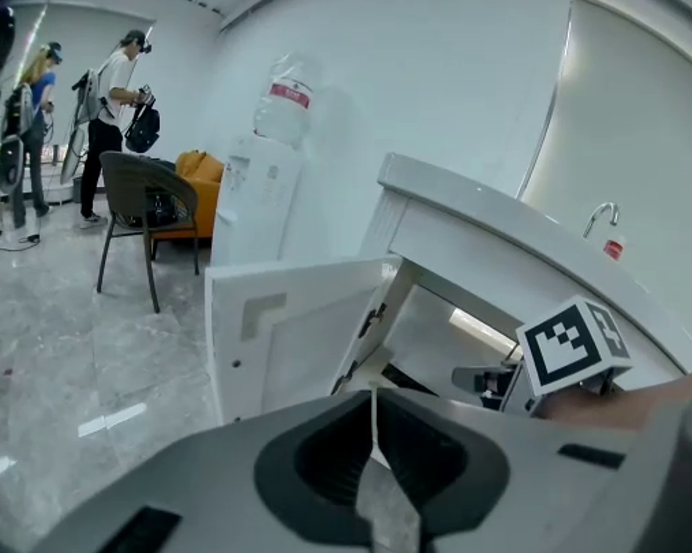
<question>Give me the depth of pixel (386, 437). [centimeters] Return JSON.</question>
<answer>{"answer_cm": 8.8}</answer>
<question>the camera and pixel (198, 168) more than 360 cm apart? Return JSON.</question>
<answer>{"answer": false}</answer>
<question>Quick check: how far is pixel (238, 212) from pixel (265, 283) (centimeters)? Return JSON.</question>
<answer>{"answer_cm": 98.9}</answer>
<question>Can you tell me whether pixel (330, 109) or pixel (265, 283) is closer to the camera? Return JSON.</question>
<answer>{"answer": "pixel (265, 283)"}</answer>
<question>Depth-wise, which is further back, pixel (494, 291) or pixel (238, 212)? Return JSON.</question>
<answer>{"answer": "pixel (238, 212)"}</answer>
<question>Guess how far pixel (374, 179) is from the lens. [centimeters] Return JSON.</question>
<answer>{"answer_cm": 87.8}</answer>
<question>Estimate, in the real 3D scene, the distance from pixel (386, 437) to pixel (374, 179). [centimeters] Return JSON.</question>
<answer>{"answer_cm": 95.2}</answer>
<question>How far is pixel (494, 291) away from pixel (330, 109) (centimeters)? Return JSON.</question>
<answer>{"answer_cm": 119.6}</answer>
